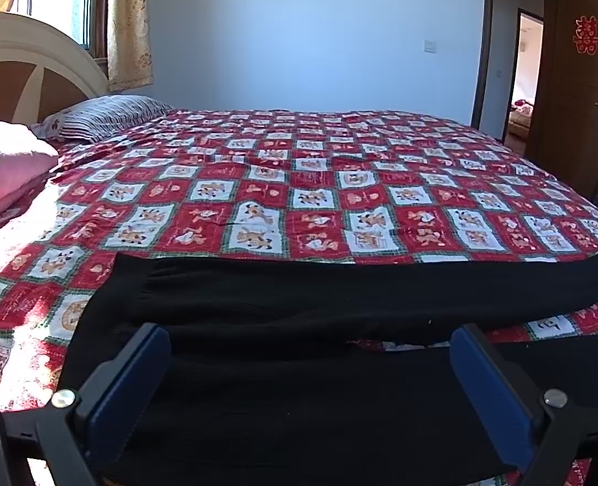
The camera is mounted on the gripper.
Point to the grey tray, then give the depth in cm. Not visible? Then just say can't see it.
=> can't see it
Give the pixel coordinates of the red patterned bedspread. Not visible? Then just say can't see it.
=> [318, 196]
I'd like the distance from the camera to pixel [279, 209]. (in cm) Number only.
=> 58.2
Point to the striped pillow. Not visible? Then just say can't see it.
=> [109, 116]
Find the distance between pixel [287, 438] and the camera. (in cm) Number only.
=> 22.2
